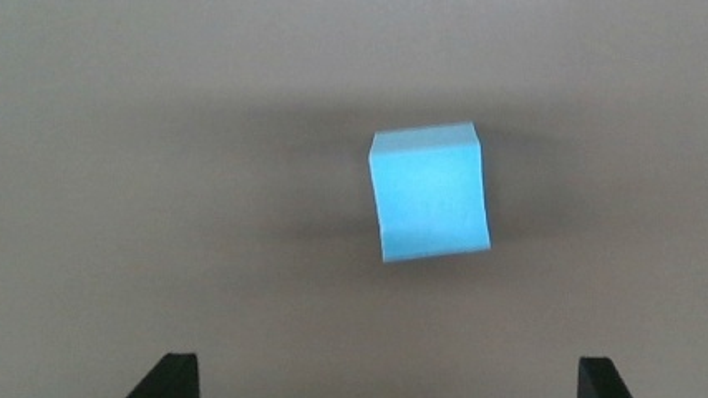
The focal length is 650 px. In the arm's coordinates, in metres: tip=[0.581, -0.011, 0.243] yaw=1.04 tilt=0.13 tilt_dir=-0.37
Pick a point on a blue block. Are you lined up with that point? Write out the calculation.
Blue block: at (423, 168)
Spot straight below the gripper: (404, 166)
Gap right in the picture ≈ 0.011 m
Gap up in the picture ≈ -0.001 m
Picture right, in the arm's axes = (cos(yaw), sin(yaw)) = (cos(1.04), sin(1.04)) = (0.506, 0.862)
Picture up, in the arm's axes = (-sin(yaw), cos(yaw)) = (-0.862, 0.506)
Move = gap right × picture right + gap up × picture up = 0.011 × (0.506, 0.862) + (-0.001) × (-0.862, 0.506) = (0.006, 0.009) m
New position = tip + move = (0.581, -0.011) + (0.006, 0.009) = (0.587, -0.002) m
Length of the move = √(0.006² + 0.009²) = 0.011 m
Lined up (within 0.02 m)? 0.011 < 0.02, so yes
